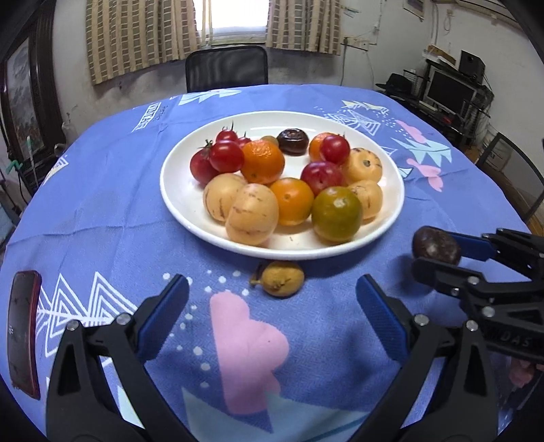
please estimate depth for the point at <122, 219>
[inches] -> 7.0 in.
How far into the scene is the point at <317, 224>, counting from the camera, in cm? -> 14.5 cm.
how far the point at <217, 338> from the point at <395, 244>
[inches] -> 6.7 in.
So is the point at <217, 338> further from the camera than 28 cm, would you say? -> Nope.
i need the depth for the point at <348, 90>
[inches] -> 20.0 in.
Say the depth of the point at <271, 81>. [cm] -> 116.0 cm.
